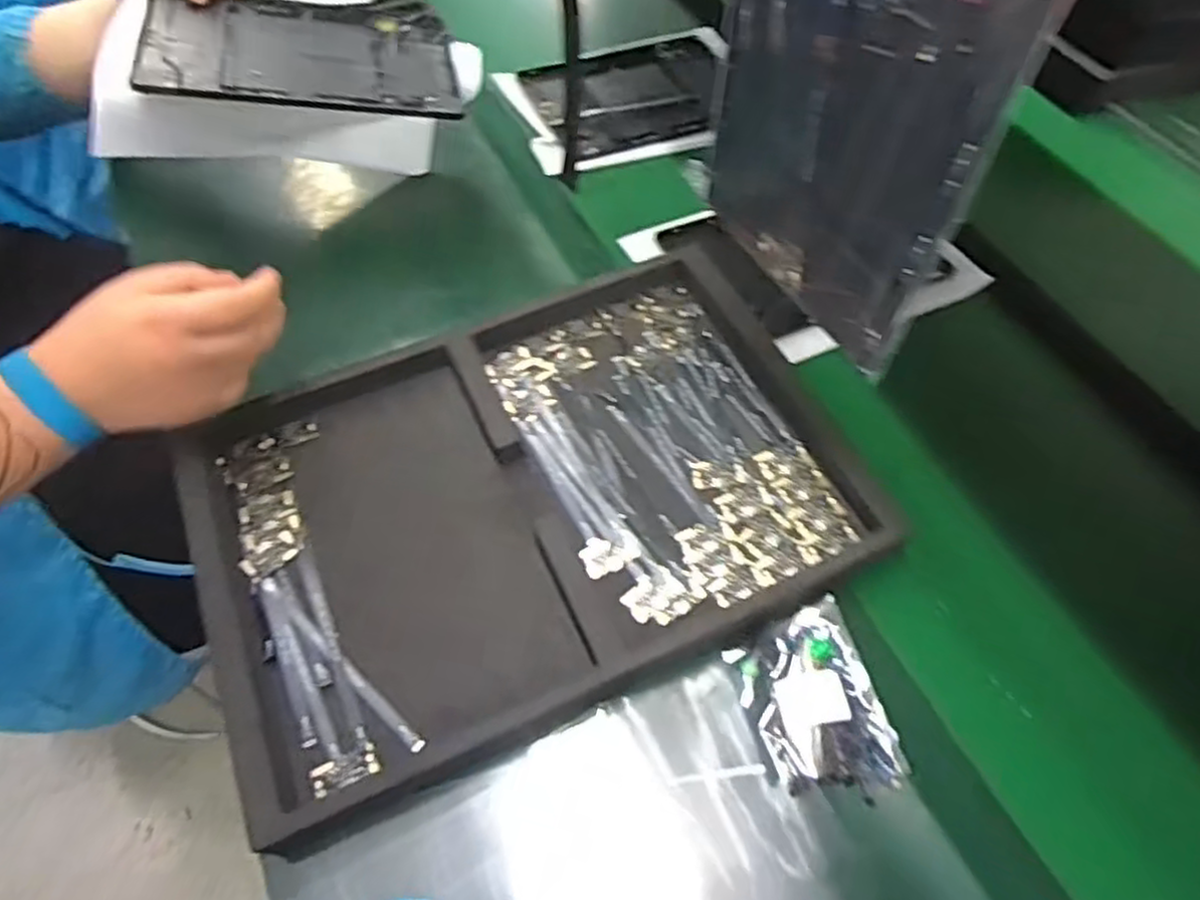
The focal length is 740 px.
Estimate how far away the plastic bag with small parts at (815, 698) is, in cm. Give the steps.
Opposite edges: (783, 618), (868, 803)
True size ≈ 12.7 cm
Size in the image = √((868 − 783)² + (803 − 618)²) = 204 px
Depth = focal length × true size ÷ size in the image = 740 × 12.7 ÷ 204 = 46.1 cm
